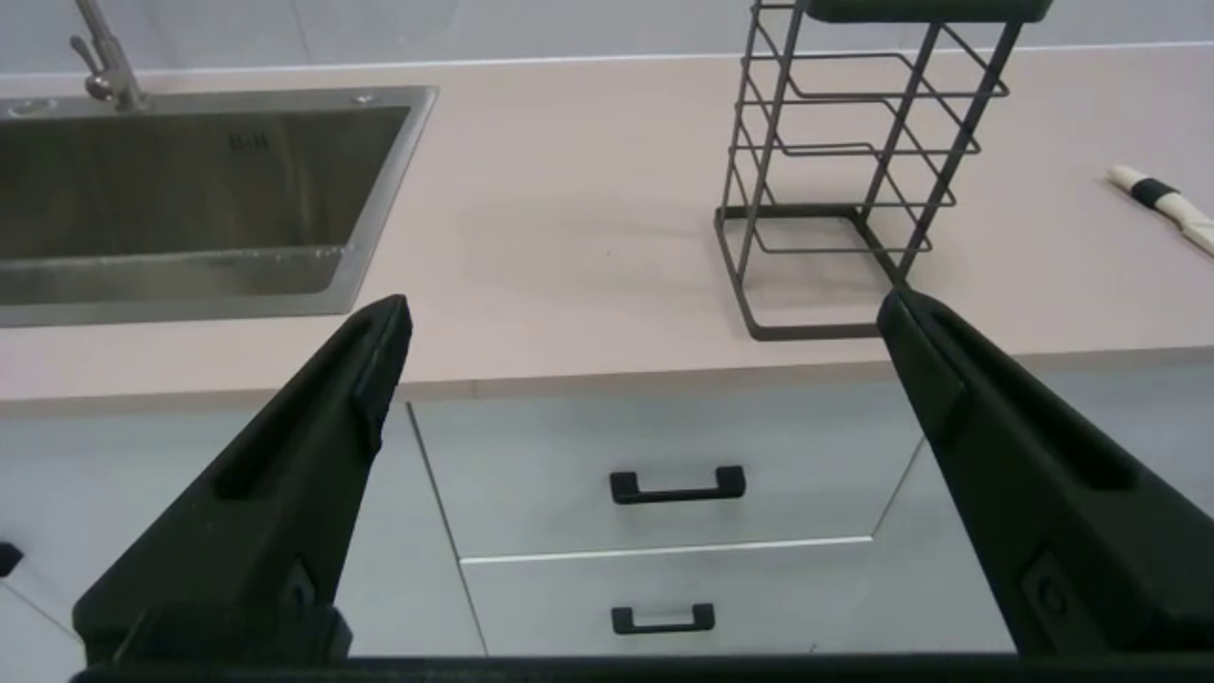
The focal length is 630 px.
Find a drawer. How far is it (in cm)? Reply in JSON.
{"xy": [524, 454], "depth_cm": 41.3}
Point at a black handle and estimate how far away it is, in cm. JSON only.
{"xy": [626, 627], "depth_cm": 59.8}
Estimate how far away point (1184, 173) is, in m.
0.59
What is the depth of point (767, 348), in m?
0.39
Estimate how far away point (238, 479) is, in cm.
8.1
